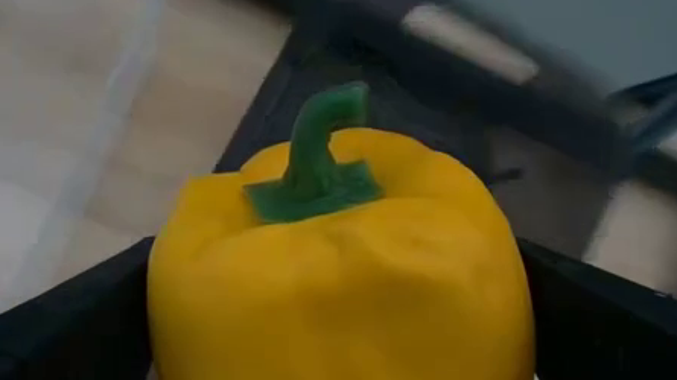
Query: How should the TCP move, along its own three axes, to reach the green stem @ (x=320, y=157) in cm?
Result: left by 0.6; up by 2.7; back by 1.2
Query: Please find the distance between the yellow pepper @ (x=344, y=294) and the gripper's fingertips. Answer in cm. Digits only.
Result: 3.6
